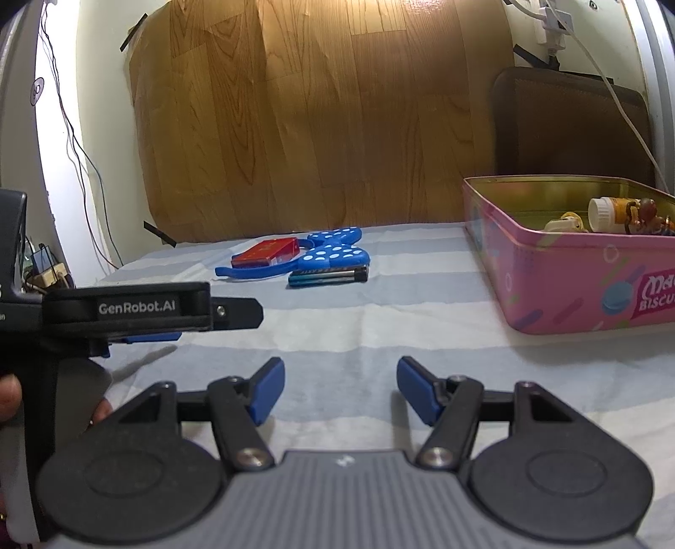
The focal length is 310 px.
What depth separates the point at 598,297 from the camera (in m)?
0.148

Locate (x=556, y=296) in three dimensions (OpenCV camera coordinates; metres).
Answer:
(0.128, 0.003, 0.158)

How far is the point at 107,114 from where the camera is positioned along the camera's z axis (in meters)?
0.492

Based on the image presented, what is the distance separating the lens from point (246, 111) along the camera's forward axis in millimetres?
452

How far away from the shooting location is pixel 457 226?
424 mm

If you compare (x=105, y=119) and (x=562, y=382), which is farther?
(x=105, y=119)

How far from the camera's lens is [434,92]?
15.49 inches

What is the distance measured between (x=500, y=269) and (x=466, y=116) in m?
0.331

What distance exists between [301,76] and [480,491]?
1.745 ft

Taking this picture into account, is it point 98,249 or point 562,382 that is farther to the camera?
point 98,249

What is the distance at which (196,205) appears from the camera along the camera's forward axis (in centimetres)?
55.5

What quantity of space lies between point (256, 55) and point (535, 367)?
0.563 meters

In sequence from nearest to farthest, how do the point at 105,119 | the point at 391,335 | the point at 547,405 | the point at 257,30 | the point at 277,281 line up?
the point at 547,405 → the point at 391,335 → the point at 277,281 → the point at 257,30 → the point at 105,119

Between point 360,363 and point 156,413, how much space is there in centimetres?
12.5

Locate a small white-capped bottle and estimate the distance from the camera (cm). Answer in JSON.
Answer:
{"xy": [601, 214], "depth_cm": 27.7}

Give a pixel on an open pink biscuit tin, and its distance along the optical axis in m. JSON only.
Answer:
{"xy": [570, 279], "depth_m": 0.150}

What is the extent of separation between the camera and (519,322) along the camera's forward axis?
177 mm

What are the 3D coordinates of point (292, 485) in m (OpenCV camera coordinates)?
(-0.009, 0.035, 0.048)

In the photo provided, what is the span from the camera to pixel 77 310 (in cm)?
8.8
